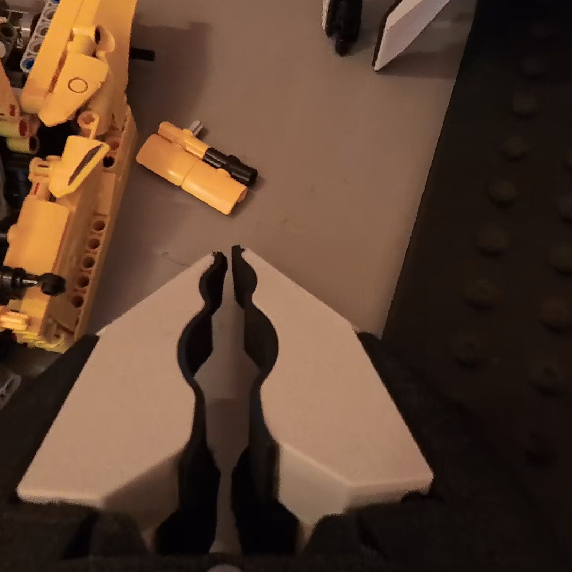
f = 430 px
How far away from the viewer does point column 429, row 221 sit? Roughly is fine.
That's 7 inches.

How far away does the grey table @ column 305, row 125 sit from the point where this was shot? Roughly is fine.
8 inches from the camera.

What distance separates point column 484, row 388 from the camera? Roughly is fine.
6 inches, roughly.

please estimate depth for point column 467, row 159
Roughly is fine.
Point column 467, row 159 sits about 7 inches away.

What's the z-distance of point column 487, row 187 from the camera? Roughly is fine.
7 inches, roughly.

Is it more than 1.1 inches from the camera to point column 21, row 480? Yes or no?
yes

